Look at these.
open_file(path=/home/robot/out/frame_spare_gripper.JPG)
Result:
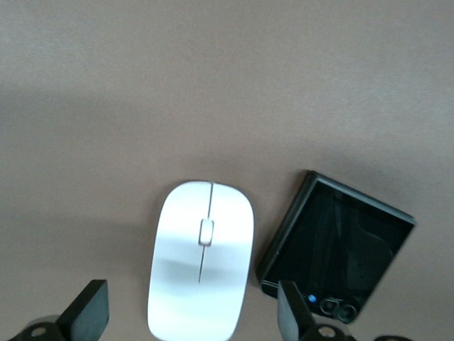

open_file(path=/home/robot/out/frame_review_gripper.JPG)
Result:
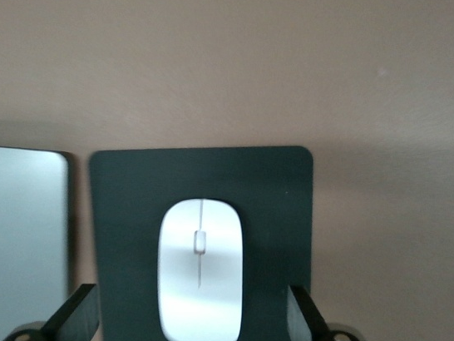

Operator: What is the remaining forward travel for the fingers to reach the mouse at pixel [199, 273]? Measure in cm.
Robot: 6.1
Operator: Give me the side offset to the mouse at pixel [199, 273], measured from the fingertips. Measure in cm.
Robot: right by 0.1
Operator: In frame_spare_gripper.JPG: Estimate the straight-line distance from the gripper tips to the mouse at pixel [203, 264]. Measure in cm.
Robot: 2.5
